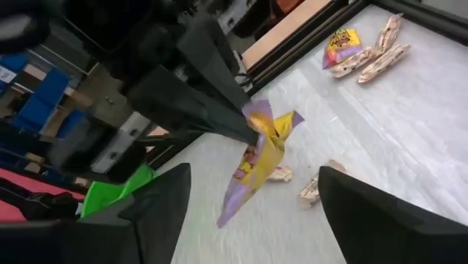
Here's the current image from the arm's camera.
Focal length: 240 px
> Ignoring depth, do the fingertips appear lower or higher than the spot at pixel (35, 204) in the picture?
higher
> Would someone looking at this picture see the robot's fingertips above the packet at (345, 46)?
no
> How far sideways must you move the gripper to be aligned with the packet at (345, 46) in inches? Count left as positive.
-7.2
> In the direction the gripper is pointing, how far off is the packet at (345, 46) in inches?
13.7
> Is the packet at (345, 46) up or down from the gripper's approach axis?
up
